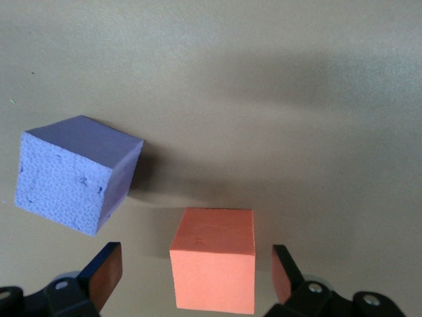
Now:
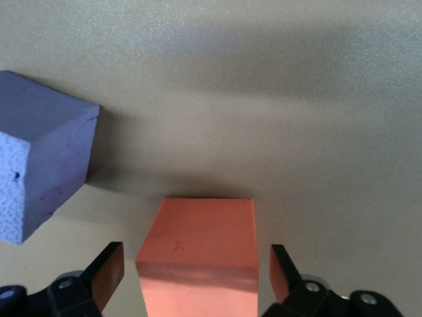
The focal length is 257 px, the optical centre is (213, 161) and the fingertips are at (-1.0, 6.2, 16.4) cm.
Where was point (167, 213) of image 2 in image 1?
[189, 218]
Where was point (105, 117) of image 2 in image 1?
[146, 148]
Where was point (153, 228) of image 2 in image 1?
[180, 228]
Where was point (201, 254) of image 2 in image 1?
[215, 246]
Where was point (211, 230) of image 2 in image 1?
[222, 231]
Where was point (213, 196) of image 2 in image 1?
[223, 207]
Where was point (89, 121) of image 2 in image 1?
[137, 151]
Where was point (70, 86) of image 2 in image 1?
[124, 125]
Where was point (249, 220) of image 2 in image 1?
[250, 224]
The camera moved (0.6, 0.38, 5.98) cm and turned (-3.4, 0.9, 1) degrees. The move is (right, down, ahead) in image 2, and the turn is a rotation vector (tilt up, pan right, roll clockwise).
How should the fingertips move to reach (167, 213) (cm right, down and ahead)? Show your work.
Match in image 1: (189, 218)
Lens distortion: small
Corrected for the turn = (189, 218) rotated by (3.4, -0.9, -1) degrees = (186, 203)
Disparity in x = 186 - 167 = 19 px
Pixels from centre = 186 - 213 = -27 px
Depth = (focal length * move right - pixels from centre * move ahead) / disparity = (257 * 0.6 - (-27) * 5.98) / 19 = (154.2 - (-161.46)) / 19 = 315.66 / 19 = 16.6 cm
Right of the camera = (x - centre x) * depth / focal length = (167 - 213) * 16.6 / 257 = -3.0 cm
Down from the camera = (y - centre y) * depth / focal length = (213 - 161) * 16.6 / 257 = 3.4 cm
Offset = (right, down, depth) - fingertips = (-3.0, 3.4, 16.6) - (-1.0, 6.2, 16.4) = (-2.0, -2.8, 0.2) cm
Would the fingertips close on that exact spot? no
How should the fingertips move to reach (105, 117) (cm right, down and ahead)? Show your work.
Match in image 1: (146, 148)
Lens distortion: small
Corrected for the turn = (146, 148) rotated by (3.4, -0.9, -1) degrees = (141, 134)
Disparity in x = 141 - 105 = 36 px
Pixels from centre = 141 - 213 = -72 px
Depth = (focal length * move right - pixels from centre * move ahead) / disparity = (257 * 0.6 - (-72) * 5.98) / 36 = (154.2 - (-430.56)) / 36 = 584.76 / 36 = 16.2 cm
Right of the camera = (x - centre x) * depth / focal length = (105 - 213) * 16.2 / 257 = -6.8 cm
Down from the camera = (y - centre y) * depth / focal length = (117 - 161) * 16.2 / 257 = -2.8 cm
Offset = (right, down, depth) - fingertips = (-6.8, -2.8, 16.2) - (-1.0, 6.2, 16.4) = (-5.8, -9.0, -0.2) cm
Would the fingertips close on that exact spot? no
